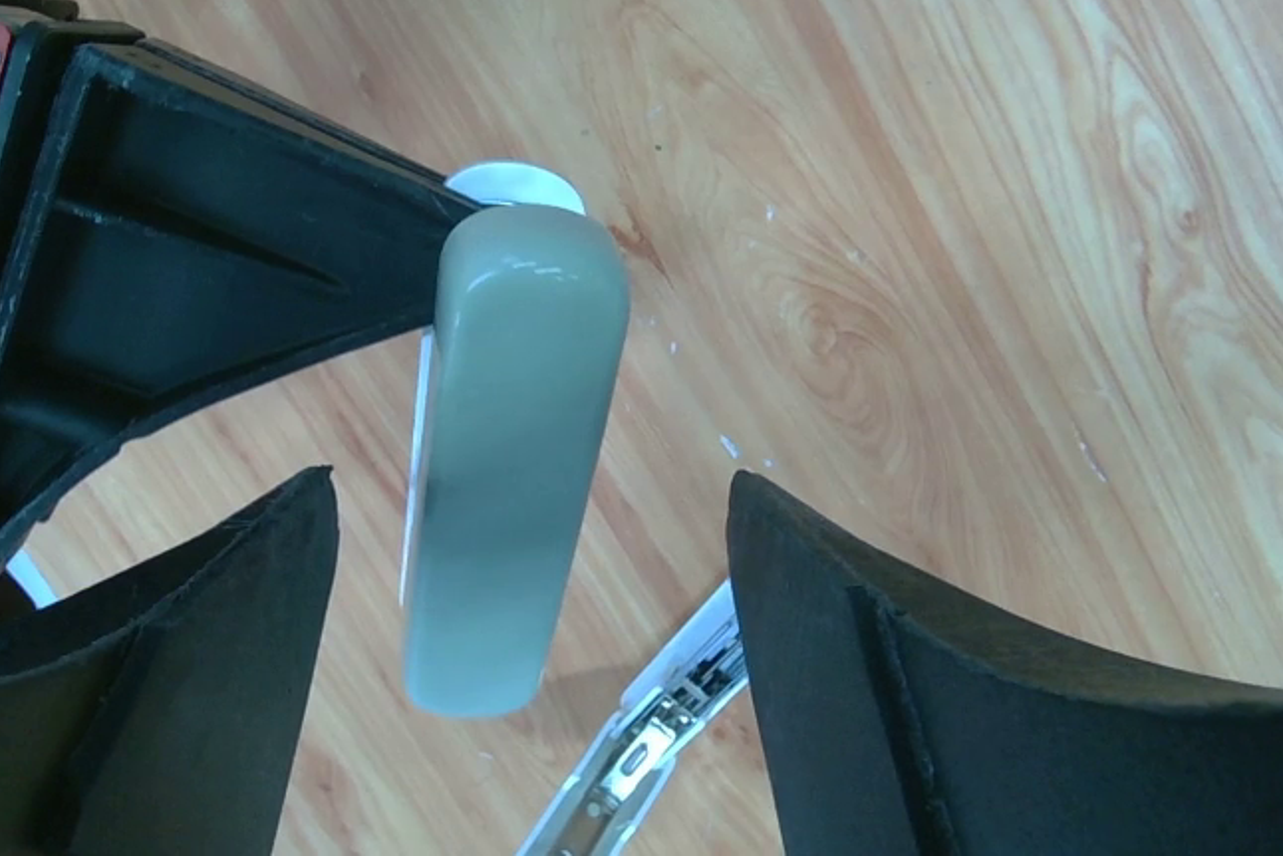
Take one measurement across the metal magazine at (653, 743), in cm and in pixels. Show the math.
Actual size: about 2.7 cm
Edges: (615, 714), (676, 761)
Apparent size = sqrt((676 - 615)^2 + (761 - 714)^2) = 77 px
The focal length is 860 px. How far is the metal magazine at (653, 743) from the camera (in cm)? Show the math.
Depth = focal length * actual size / apparent size = 860 * 2.7 / 77 = 30.2 cm
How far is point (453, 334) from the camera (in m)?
0.118
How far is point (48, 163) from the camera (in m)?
0.124
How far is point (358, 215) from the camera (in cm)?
14.5
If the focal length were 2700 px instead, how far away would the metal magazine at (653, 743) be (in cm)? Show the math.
Depth = focal length * actual size / apparent size = 2700 * 2.7 / 77 = 94.7 cm
